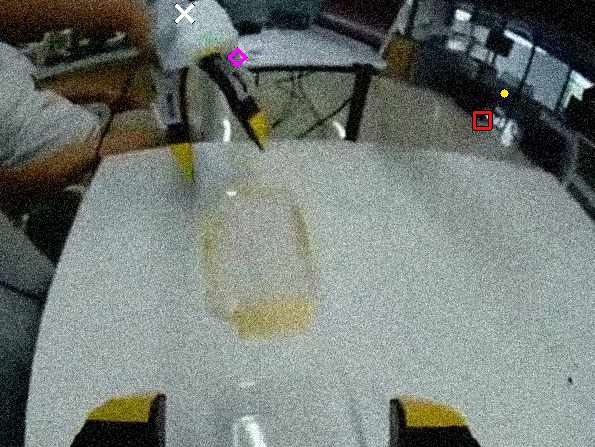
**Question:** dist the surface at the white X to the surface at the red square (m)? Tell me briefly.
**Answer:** 4.486 m or so.

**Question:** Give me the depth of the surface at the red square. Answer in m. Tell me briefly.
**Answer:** Around 3.556 m.

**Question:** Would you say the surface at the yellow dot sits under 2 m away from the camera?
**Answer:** no

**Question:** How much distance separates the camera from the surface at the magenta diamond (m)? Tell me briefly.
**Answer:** 0.287 m, roughly.

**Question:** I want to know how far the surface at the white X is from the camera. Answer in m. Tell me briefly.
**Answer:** About 0.208 m.

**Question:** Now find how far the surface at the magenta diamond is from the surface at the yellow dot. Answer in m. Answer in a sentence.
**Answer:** It comes to 4.731 m.

